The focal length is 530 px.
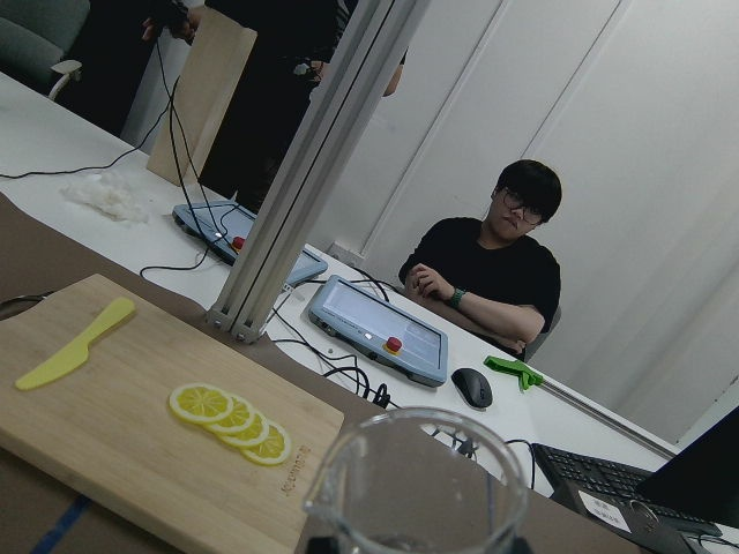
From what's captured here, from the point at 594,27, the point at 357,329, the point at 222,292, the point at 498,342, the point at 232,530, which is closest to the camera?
the point at 232,530

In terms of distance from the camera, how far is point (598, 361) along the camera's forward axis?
103.29 inches

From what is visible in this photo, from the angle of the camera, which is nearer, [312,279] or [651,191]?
[312,279]

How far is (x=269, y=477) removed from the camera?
478 mm

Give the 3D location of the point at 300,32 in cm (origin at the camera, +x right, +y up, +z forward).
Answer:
(-15.2, 52.7, 115.9)

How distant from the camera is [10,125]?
1118 millimetres

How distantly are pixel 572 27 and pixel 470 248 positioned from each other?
1.21 metres

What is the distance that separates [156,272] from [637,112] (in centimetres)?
215.1

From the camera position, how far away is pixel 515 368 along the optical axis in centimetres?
127.5

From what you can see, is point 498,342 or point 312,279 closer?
point 312,279

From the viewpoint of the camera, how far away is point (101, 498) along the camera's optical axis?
0.39m

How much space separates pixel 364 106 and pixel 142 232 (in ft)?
2.05

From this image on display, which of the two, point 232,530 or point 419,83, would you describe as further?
point 419,83

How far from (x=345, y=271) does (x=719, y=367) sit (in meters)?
1.61

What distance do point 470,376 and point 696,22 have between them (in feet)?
6.46

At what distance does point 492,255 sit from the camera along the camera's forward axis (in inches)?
64.91

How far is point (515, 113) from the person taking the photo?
7.670ft

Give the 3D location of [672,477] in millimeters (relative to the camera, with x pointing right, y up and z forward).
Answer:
(422, -283, 744)

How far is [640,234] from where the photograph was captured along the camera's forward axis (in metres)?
2.43

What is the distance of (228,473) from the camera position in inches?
18.08

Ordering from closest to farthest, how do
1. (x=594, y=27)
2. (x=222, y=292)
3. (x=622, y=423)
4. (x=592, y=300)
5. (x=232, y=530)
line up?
1. (x=232, y=530)
2. (x=222, y=292)
3. (x=622, y=423)
4. (x=594, y=27)
5. (x=592, y=300)

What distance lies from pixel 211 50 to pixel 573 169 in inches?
68.65

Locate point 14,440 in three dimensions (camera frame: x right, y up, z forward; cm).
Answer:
(-26.3, -12.2, 39.3)
